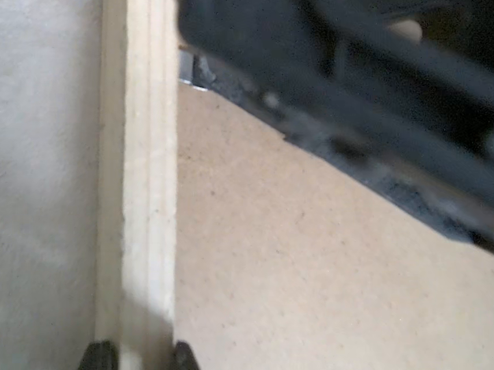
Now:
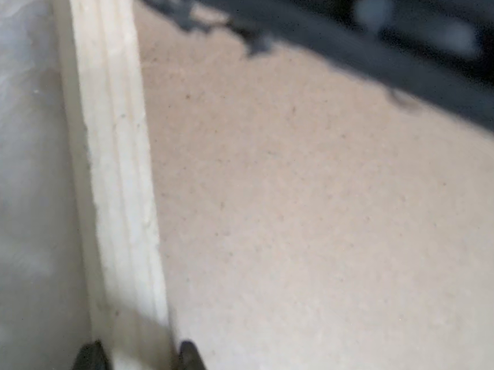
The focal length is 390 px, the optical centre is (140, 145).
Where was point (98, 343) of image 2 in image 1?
on the gripper
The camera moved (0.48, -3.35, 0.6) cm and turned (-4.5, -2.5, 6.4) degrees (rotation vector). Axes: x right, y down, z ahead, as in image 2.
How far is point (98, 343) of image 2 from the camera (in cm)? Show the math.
Match in image 1: it moves with the camera, so can't triangulate
Depth: about 9.3 cm
